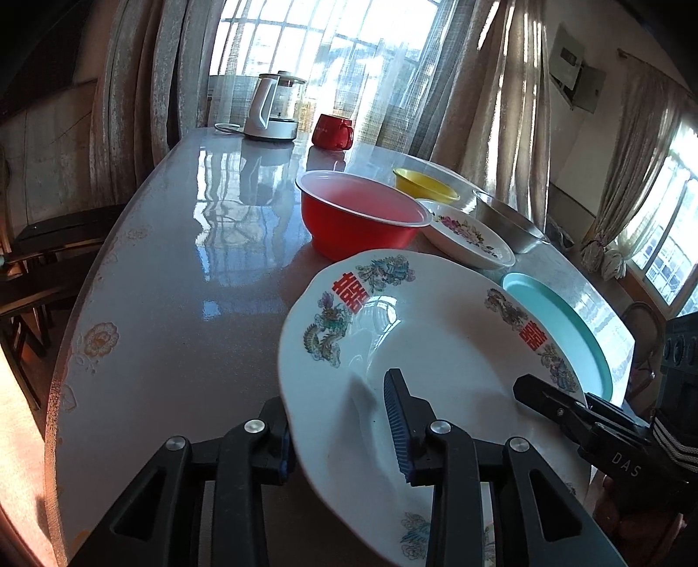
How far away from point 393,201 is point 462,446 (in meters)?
0.227

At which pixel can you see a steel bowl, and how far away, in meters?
[511,223], 0.349 meters

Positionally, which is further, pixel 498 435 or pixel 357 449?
pixel 498 435

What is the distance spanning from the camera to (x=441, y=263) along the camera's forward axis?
184mm

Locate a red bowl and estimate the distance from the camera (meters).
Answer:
(358,218), 0.168 meters

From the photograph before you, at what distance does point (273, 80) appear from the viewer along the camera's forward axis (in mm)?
400

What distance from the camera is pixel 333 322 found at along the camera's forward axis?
0.126 m

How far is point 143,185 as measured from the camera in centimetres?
24.6

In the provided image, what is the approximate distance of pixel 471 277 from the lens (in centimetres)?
18.4

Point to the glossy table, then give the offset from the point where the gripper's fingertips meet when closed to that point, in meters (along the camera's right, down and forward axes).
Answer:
(175,284), offset (-0.116, -0.049, 0.025)

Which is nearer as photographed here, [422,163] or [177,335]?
[177,335]

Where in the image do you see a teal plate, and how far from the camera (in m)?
(563,323), 0.267 m

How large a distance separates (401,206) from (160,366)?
0.757ft

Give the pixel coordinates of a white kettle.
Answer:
[273,109]

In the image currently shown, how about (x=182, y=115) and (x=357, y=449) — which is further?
(x=182, y=115)

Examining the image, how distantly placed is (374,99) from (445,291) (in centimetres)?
114.1

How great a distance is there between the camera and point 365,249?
0.190 metres

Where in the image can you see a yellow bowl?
(423,183)

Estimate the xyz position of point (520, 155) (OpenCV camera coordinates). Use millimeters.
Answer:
(902, -772, 1008)

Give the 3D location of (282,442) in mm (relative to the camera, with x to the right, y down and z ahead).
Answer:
(-20, 42, 73)

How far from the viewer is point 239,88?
0.676 metres

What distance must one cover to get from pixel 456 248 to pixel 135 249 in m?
0.305

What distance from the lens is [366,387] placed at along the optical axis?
12.7cm
